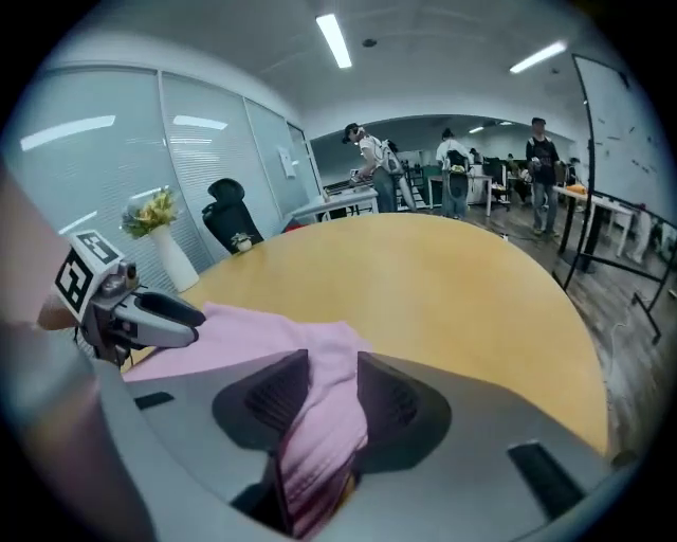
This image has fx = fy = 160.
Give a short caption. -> Grippers handling cloth in an office
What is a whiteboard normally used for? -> It is used for writing or drawing with erasable markers.
Camera-to-surface at (234, 163) range? -> About 118.3 cm.
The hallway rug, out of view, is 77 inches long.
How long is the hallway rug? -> The hallway rug is 77 inches long.
How far does the surface at (289, 138) lie from the point of view of this shot? -> About 220.8 cm.
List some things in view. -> Table, cloth, flowers, chair, people, whiteboard, ceiling lights
camera to the fabric at (329, 414) distance pls -> About 9.3 cm.
